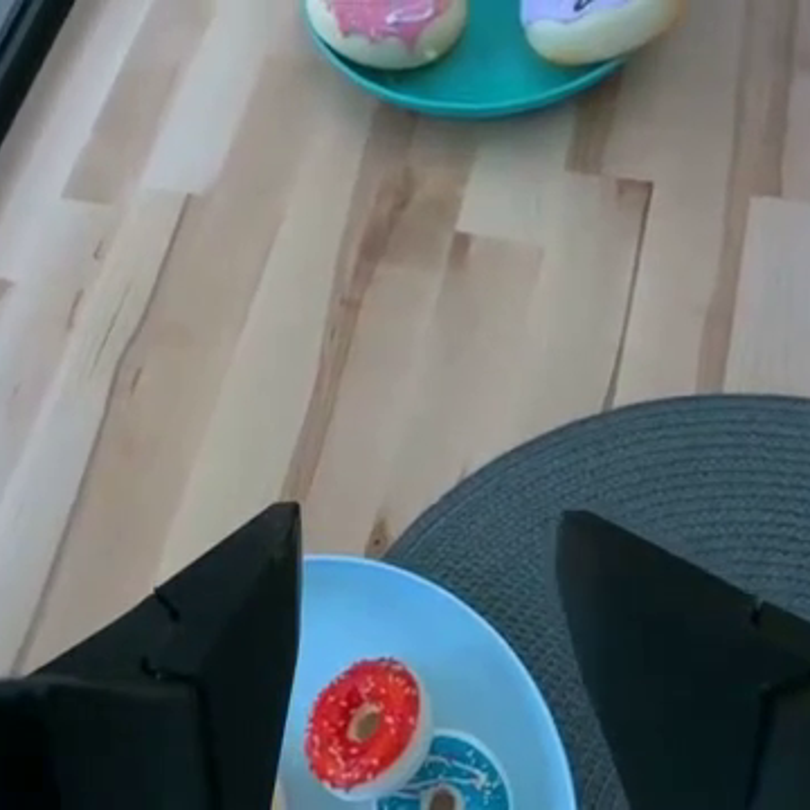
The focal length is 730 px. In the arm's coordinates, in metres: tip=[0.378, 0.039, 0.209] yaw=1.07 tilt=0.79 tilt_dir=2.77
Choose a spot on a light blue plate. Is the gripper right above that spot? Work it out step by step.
Light blue plate: pixel (514, 721)
Spot straight below the gripper: (465, 667)
Gap right in the image ≈ 0.016 m
Gap up in the image ≈ -0.020 m
Image right, in the arm's axes = (cos(yaw), sin(yaw)) = (cos(1.07), sin(1.07)) = (0.480, 0.877)
Image up, in the arm's axes = (-sin(yaw), cos(yaw)) = (-0.877, 0.480)
Move = gap right * image right + gap up * image up = 0.016 * (0.480, 0.877) + (-0.020) * (-0.877, 0.480) = (0.025, 0.004) m
Target = tip + move = (0.378, 0.039) + (0.025, 0.004) = (0.403, 0.043) m
Length of the move = sqrt(0.025^2 + 0.004^2) = 0.025 m
Lined up (within 0.02 m)? 0.025 >= 0.02, so no
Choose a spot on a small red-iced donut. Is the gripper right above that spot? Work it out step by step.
Small red-iced donut: pixel (365, 721)
Spot straight below the gripper: (465, 667)
Gap right in the image ≈ -0.036 m
Gap up in the image ≈ -0.020 m
Image right, in the arm's axes = (cos(yaw), sin(yaw)) = (cos(1.07), sin(1.07)) = (0.480, 0.877)
Image up, in the arm's axes = (-sin(yaw), cos(yaw)) = (-0.877, 0.480)
Move = gap right * image right + gap up * image up = -0.036 * (0.480, 0.877) + (-0.020) * (-0.877, 0.480) = (0.000, -0.041) m
Target = tip + move = (0.378, 0.039) + (0.000, -0.041) = (0.378, -0.002) m
Length of the move = sqrt(0.000^2 + (-0.041)^2) = 0.041 m
Lined up (within 0.02 m)? 0.041 >= 0.02, so no
